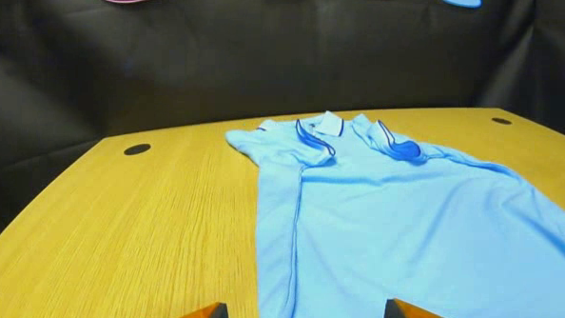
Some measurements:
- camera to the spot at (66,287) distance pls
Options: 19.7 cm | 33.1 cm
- 19.7 cm
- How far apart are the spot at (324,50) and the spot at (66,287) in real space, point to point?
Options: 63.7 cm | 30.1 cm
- 63.7 cm
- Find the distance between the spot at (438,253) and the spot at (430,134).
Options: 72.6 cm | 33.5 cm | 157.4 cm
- 33.5 cm
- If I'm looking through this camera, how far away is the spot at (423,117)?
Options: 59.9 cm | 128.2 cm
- 59.9 cm
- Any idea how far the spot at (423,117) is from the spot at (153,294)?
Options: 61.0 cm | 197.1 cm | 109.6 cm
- 61.0 cm
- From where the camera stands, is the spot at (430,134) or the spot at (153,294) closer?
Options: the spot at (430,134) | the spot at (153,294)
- the spot at (153,294)
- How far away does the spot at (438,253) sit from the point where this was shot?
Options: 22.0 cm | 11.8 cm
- 22.0 cm
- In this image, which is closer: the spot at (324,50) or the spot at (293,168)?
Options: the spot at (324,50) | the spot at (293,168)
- the spot at (293,168)
